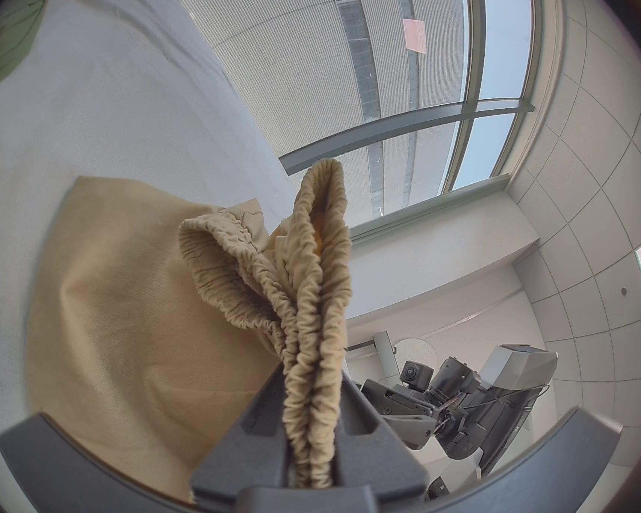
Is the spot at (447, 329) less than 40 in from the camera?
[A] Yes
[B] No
[B]
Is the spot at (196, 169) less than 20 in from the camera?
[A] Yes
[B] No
[A]
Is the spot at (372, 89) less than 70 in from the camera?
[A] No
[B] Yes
[B]
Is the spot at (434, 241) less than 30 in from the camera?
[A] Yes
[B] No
[B]
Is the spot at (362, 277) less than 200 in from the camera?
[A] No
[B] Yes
[B]
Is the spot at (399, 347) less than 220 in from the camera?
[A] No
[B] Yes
[B]
